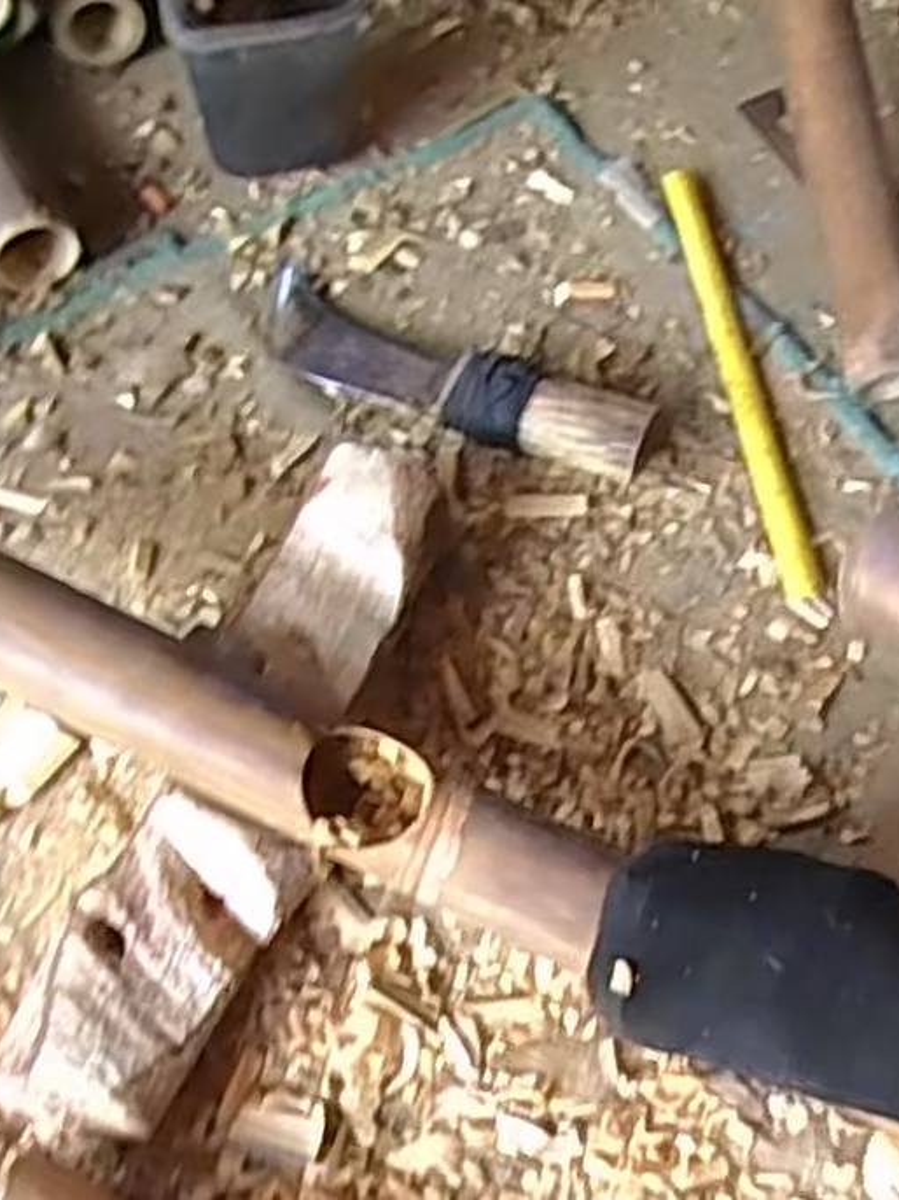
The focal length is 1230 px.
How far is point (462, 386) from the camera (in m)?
0.664
